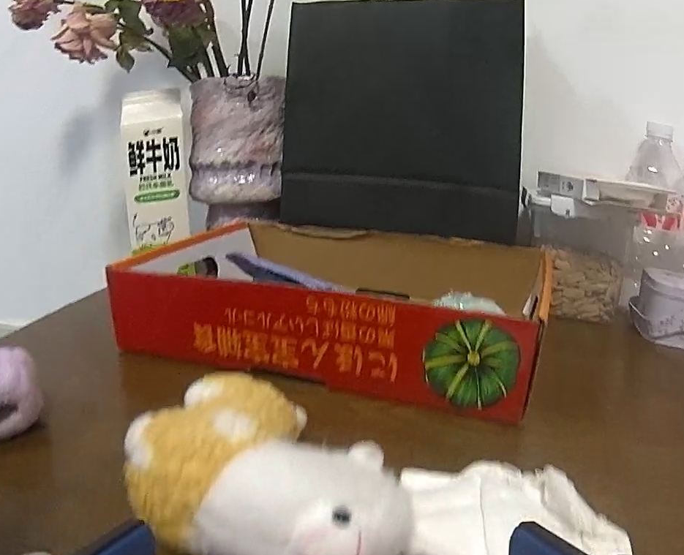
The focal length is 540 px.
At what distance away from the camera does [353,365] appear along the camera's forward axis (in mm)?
346

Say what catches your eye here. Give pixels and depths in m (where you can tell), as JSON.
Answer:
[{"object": "yellow-and-white plush toy", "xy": [258, 484], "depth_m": 0.181}, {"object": "white sock", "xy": [516, 514]}, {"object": "fluffy purple sock", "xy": [17, 384], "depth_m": 0.279}, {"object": "red cardboard box", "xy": [332, 338], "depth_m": 0.345}]

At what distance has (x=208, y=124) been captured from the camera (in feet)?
1.920

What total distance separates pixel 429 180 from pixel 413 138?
4.6cm

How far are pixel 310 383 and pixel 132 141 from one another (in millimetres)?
373

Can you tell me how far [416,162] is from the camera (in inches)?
21.38

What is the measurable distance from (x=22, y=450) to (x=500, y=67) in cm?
50.5

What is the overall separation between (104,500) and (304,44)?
491 millimetres

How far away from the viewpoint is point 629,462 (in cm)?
27.6

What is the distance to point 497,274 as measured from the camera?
0.517 metres

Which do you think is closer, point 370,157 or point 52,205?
point 370,157

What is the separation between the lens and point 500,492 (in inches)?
9.12

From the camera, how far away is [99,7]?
0.508 meters

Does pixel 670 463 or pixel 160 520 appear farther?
pixel 670 463

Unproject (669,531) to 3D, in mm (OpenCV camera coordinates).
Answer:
(168, 118, 215)

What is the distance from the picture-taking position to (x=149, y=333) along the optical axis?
0.405 m

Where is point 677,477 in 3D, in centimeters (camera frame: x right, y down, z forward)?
(20.0, 10.7, 25.9)
